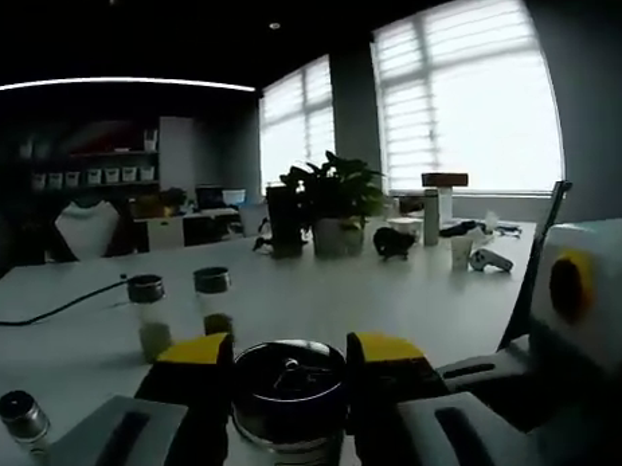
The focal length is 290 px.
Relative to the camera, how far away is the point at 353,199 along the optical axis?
980 millimetres

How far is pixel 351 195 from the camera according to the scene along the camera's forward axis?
966 mm

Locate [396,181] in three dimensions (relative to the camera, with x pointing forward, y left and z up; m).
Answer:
(2.583, -0.827, 0.476)

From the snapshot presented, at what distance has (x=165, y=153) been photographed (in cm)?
446.8

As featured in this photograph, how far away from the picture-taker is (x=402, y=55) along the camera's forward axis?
2242 millimetres

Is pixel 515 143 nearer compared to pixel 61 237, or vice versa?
pixel 61 237

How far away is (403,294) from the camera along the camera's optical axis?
58.8 centimetres

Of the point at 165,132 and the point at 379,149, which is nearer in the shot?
the point at 379,149

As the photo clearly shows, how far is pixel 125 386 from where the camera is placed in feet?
0.868

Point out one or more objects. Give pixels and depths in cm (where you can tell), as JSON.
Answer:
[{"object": "windows", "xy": [446, 98]}, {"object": "white table", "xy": [419, 301], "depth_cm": 54.4}]

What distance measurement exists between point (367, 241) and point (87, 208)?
1.256m

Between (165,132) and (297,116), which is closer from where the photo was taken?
(297,116)

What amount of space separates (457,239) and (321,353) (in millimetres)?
750

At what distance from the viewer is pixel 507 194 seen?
1.773m

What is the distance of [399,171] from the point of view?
2543 mm

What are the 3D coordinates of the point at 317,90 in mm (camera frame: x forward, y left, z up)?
(3197, -104, 1763)

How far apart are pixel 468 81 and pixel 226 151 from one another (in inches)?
175.79

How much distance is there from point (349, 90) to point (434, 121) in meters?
1.053
